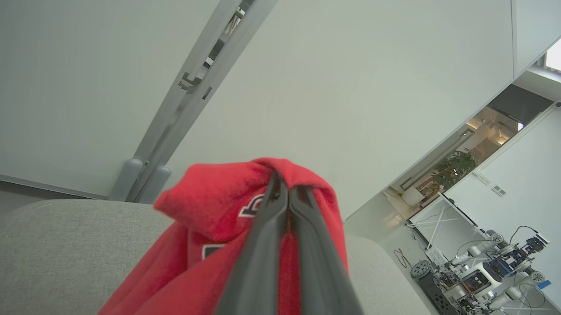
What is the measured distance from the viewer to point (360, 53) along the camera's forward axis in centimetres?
56.8

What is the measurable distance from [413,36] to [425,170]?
4190 mm

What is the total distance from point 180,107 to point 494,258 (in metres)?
2.302

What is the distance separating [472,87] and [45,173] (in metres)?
1.406

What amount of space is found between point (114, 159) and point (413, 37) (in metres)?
0.860

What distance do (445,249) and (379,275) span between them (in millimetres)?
3154

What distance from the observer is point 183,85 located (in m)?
0.484

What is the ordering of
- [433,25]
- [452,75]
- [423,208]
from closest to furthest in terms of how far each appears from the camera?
[433,25], [452,75], [423,208]

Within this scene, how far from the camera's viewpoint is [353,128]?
0.749m

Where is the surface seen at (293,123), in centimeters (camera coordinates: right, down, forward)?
(4.1, -10.1, 64.8)

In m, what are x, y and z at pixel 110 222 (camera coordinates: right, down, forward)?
(-0.222, 0.086, 0.275)

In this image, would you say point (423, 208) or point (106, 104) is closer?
point (106, 104)

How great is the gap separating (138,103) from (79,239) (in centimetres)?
32.7

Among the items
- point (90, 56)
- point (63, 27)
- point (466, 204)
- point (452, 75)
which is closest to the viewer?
point (63, 27)

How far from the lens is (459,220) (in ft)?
9.578

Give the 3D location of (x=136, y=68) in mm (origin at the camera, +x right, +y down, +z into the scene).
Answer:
(-290, -180, 428)

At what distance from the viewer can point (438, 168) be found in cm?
380.3

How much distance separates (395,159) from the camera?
0.970m

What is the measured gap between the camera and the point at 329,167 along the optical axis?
852mm

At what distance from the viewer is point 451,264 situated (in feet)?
5.772

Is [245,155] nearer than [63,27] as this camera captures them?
No

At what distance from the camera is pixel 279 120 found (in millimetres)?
626
